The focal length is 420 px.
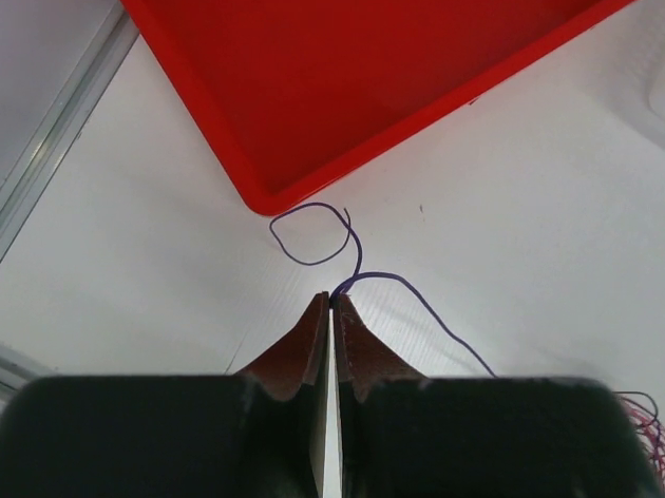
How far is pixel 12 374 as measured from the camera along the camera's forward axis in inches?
13.45

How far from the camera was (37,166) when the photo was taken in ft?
1.165

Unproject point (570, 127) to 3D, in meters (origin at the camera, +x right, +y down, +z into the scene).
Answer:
(0.228, -0.117, 0.393)

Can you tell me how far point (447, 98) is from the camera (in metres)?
0.302

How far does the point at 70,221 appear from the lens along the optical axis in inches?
13.82

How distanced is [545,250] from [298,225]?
23.1 centimetres

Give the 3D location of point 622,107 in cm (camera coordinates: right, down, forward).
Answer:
(28.3, -13.9, 39.9)

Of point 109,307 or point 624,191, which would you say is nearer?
point 109,307

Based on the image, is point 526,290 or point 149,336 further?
point 526,290

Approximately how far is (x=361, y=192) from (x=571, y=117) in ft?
0.717

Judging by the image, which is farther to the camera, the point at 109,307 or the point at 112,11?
the point at 112,11

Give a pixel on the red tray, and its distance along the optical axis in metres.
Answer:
(418, 79), 0.378 metres

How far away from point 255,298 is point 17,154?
0.243 metres

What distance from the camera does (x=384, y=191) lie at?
1.224 feet

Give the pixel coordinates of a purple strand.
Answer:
(421, 299)

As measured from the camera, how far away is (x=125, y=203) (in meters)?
0.355

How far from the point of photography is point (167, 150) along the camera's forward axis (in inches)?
14.20

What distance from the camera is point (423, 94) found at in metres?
0.377

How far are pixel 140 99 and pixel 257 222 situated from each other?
0.147 metres
